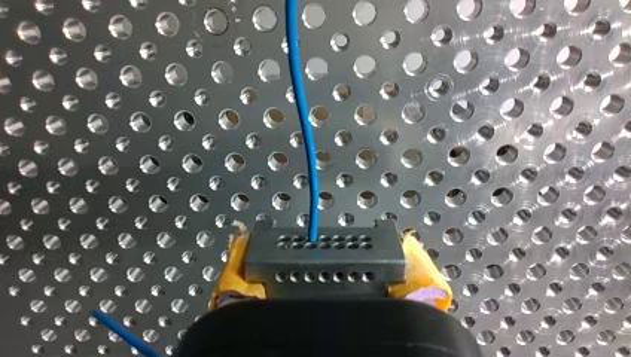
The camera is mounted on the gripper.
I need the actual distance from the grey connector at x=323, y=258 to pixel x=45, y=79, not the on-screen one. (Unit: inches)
6 in
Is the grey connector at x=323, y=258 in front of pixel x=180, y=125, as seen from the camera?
yes
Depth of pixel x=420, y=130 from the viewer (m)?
0.19 m
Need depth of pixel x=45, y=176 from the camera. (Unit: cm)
22 cm
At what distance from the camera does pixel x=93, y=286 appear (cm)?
24 cm
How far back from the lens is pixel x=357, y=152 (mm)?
200 mm
